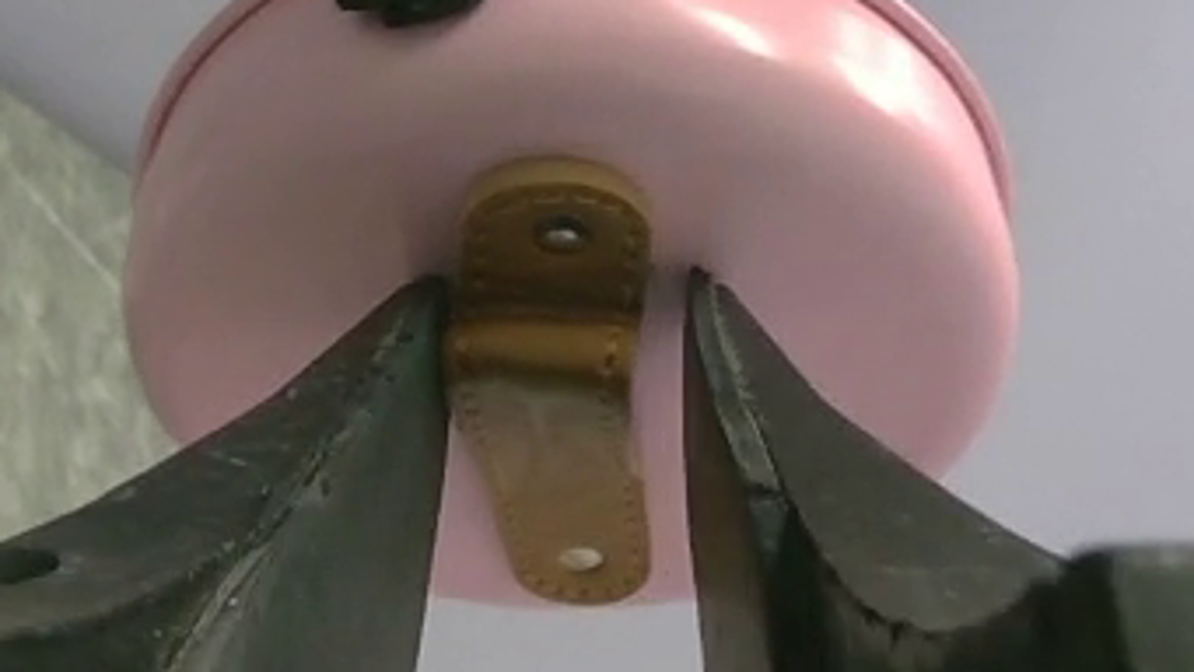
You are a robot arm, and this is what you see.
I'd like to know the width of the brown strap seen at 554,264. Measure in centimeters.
~1.8 centimeters.
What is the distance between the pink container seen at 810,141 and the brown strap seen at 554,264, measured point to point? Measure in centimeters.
~2.9 centimeters.
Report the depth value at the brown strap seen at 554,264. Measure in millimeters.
~141 millimeters.
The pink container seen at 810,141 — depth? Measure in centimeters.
~13.8 centimeters.
